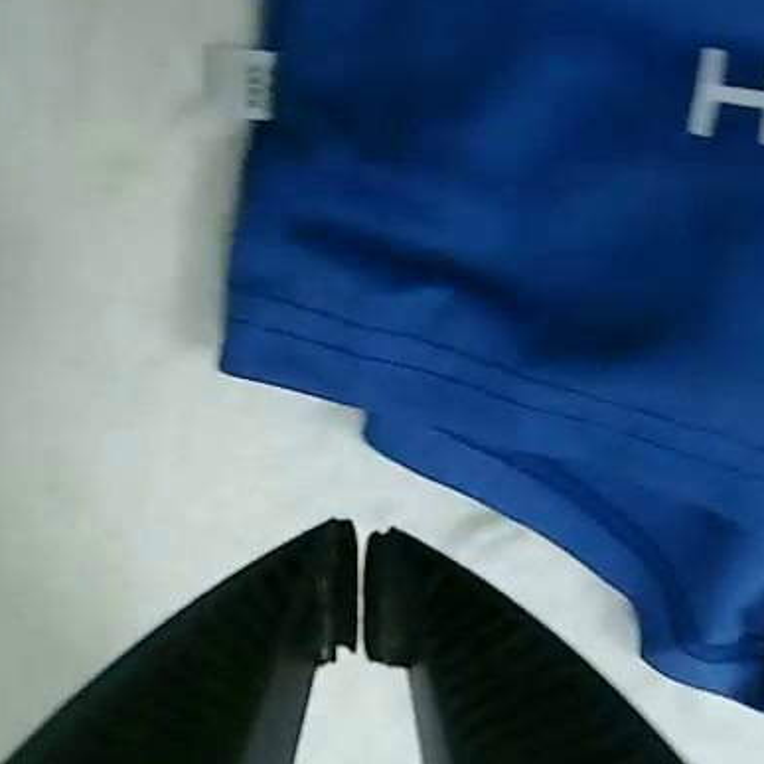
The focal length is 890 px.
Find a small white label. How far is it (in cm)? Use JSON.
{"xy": [239, 74], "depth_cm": 18.2}
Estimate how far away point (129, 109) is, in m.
0.181
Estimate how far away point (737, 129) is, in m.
0.184
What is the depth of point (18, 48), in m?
0.176
